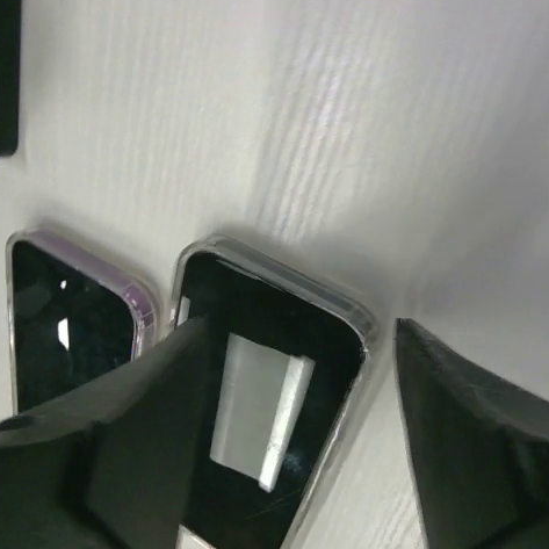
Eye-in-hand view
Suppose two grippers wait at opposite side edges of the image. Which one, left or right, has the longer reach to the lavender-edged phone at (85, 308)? Right
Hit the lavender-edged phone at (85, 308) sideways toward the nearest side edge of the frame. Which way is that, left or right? Left
